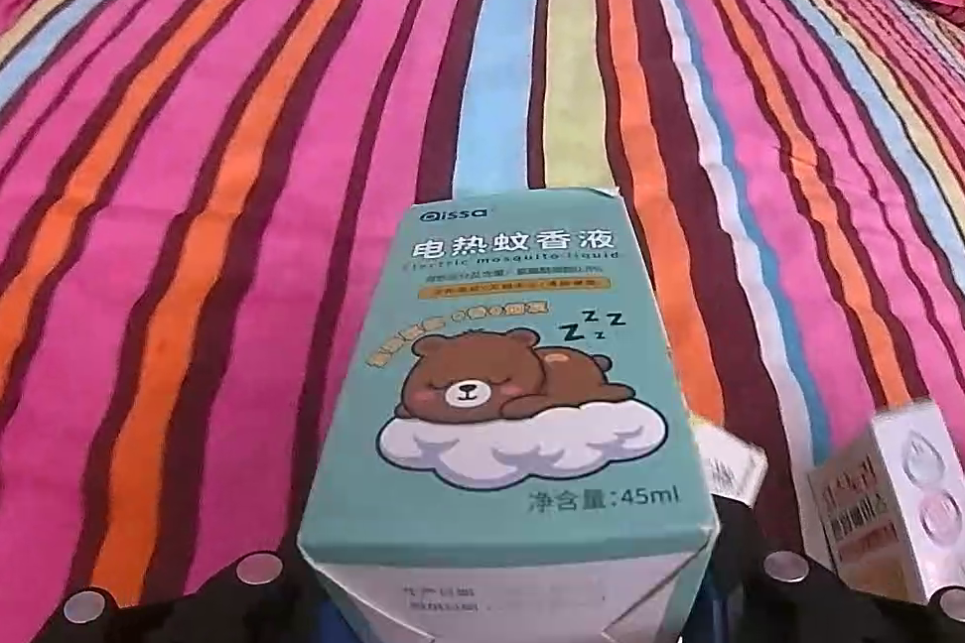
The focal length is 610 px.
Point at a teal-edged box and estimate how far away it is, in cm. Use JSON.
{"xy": [508, 516], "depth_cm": 7.3}
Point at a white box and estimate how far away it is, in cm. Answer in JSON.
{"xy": [899, 521], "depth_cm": 13.7}
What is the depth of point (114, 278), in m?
0.17
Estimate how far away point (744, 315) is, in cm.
22.2
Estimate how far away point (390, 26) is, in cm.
29.2
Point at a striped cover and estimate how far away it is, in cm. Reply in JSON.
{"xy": [45, 332], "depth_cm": 15.7}
